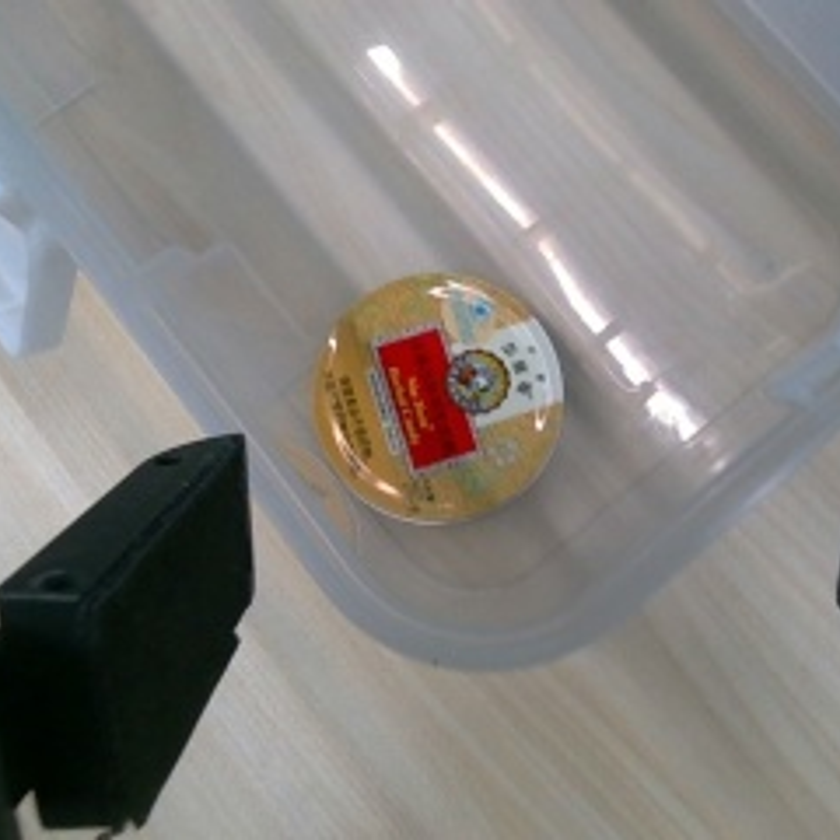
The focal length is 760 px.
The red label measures 15 mm across.
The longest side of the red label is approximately 36 mm.
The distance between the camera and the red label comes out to 209 mm.
